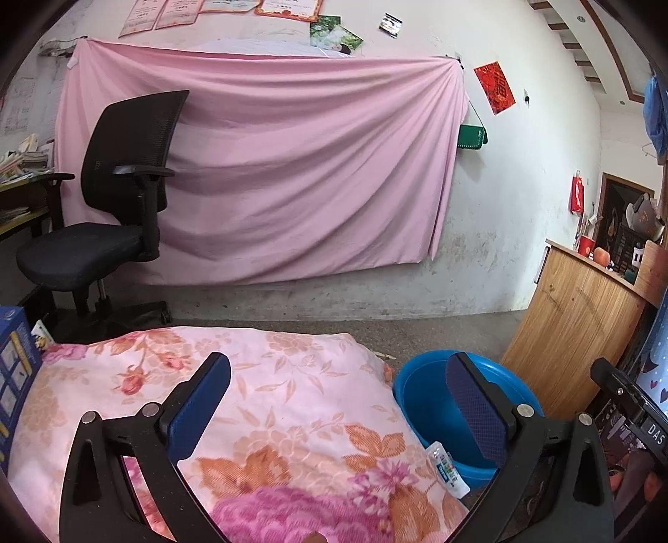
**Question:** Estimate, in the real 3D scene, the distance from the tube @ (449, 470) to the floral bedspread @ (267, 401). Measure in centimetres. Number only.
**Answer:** 21.7

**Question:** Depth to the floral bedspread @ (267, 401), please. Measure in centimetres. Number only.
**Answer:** 24.5

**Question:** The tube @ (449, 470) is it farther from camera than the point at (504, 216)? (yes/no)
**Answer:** no

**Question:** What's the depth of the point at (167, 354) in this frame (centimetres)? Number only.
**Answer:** 25.3

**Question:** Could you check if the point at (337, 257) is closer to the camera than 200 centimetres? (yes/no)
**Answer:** yes

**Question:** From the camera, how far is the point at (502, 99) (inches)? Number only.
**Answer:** 42.2

